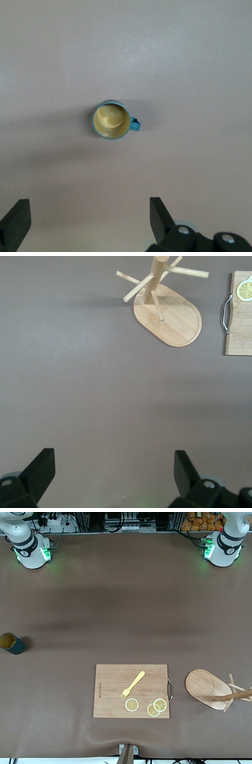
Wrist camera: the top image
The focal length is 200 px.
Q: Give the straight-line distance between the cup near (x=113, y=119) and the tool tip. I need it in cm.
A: 37.6 centimetres
